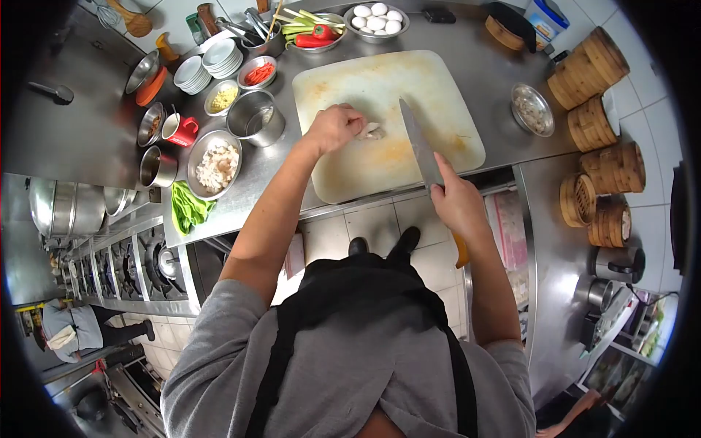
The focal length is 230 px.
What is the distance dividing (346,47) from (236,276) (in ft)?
2.146

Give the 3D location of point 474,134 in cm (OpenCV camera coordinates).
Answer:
(29.4, -19.1, 43.1)

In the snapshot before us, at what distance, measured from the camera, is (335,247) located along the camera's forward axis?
52.02 inches

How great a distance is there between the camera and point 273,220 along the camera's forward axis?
0.311 meters

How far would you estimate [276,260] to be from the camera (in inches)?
12.24

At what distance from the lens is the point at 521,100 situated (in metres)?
0.440

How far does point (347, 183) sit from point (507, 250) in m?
0.649

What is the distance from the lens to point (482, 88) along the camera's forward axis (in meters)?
0.497

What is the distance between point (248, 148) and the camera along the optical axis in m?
0.507

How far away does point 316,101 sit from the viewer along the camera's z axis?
18.11 inches

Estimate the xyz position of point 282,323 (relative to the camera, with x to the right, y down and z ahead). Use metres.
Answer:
(-0.072, 0.121, 0.229)

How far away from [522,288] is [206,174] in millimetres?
1130

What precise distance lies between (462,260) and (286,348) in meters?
0.315

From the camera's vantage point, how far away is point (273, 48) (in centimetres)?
46.8

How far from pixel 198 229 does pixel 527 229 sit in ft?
2.928

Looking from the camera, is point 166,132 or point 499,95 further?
point 499,95

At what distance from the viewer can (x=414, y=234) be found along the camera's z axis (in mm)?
1305

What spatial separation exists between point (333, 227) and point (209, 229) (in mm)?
874

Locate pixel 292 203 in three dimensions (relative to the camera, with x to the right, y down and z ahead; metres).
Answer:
(-0.083, -0.022, 0.340)
